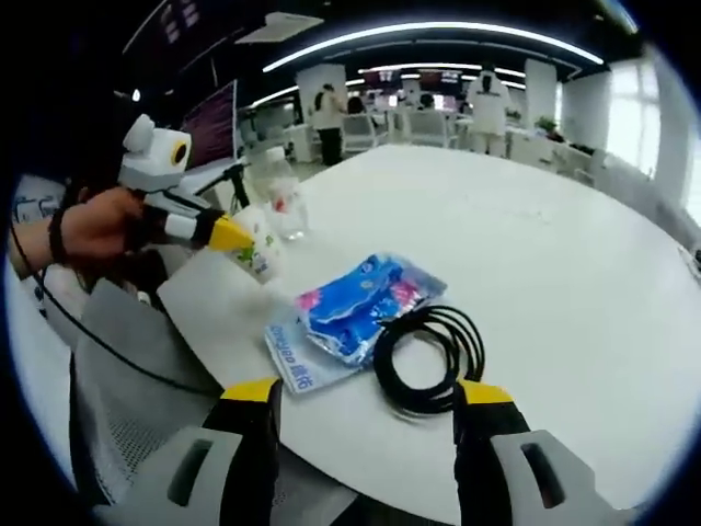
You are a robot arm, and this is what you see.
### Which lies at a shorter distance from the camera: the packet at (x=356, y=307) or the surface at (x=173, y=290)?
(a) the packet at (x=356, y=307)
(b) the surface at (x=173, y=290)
(a)

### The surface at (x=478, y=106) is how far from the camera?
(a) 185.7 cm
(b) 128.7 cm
(a)

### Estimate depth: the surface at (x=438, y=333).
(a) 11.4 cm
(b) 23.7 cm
(b)

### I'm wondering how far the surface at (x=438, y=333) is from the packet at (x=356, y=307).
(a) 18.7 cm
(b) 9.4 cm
(b)

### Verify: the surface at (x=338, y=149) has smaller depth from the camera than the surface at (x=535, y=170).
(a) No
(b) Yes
(a)

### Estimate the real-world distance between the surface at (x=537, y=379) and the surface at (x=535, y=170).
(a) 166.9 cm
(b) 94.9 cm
(b)

